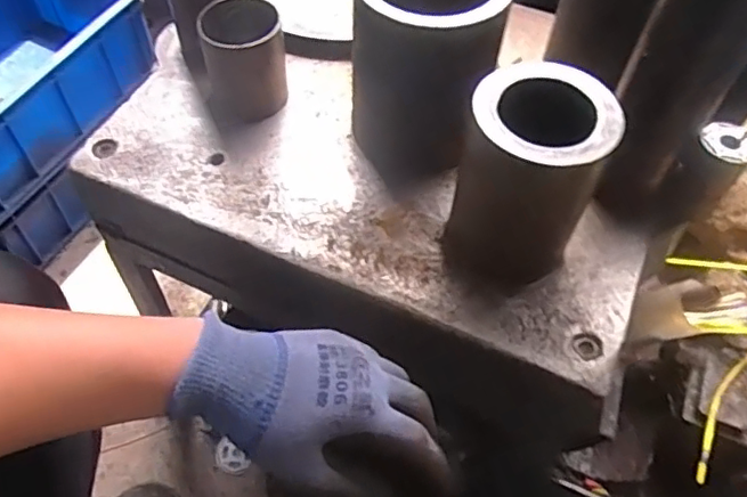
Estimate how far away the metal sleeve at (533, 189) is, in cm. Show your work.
Edges: (569, 66), (467, 276)
True size ≈ 16.1 cm
Apparent size = √((569 - 467)² + (276 - 66)²) = 233 px
Focal length ≈ 640 px
Depth = focal length × true size / apparent size = 640 × 16.1 / 233 = 44.2 cm
